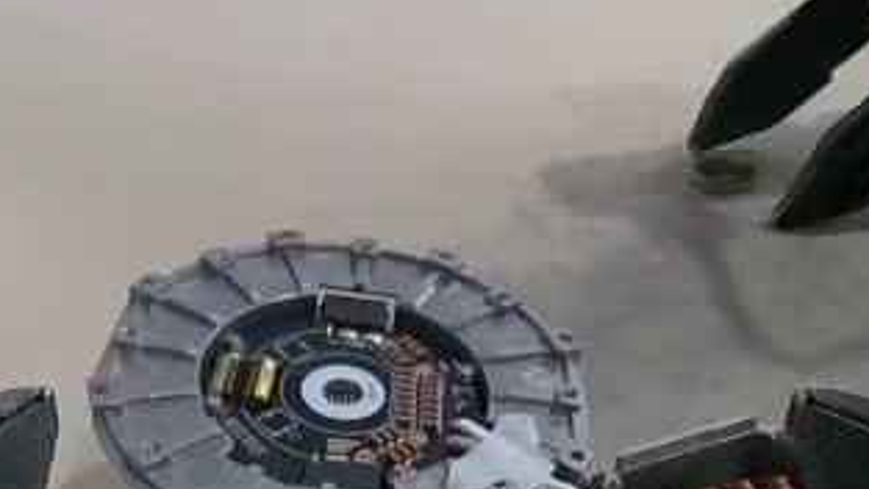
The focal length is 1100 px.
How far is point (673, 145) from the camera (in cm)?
38.8
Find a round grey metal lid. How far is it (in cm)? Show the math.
Pixel: (292, 390)
Opposite edges: (97, 368), (589, 438)
Size in pixels = √((589 - 97)² + (438 - 368)²) = 497 px
Real size ≈ 8.5 cm
Depth = focal length × real size / size in pixels = 1100 × 8.5 / 497 = 18.8 cm
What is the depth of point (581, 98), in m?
0.440
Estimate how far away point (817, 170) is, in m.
0.311
